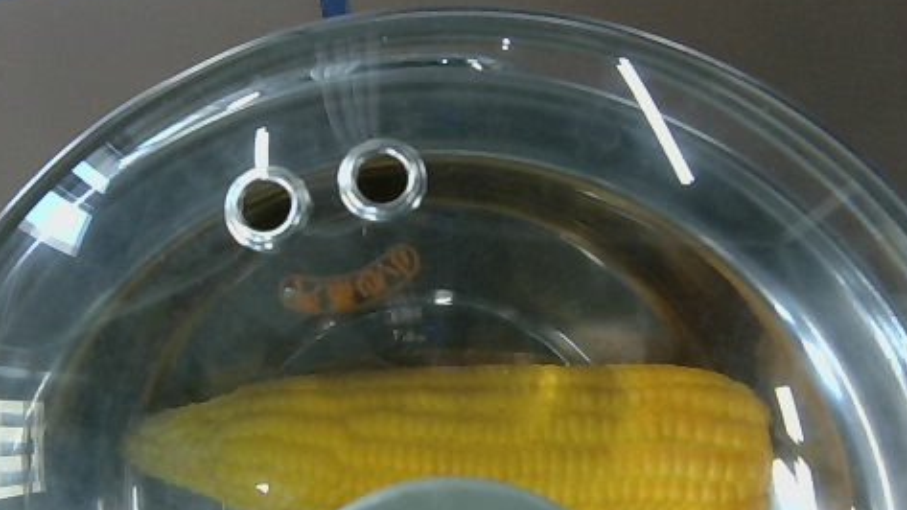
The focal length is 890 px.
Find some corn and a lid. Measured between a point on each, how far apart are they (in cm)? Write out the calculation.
Corn: pixel (654, 453), depth ≈ 22.8 cm
Lid: pixel (455, 186), depth ≈ 23.4 cm
Offset in the image plane ≈ 8.6 cm
Depth offset = 23.4 − 22.8 = 0.6 cm
Distance = √(offset in the image plane² + depth offset²) = √(8.6² + 0.6²) = 8.6 cm
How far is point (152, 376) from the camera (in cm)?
24.1
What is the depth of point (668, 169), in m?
0.21
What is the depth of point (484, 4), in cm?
31.6
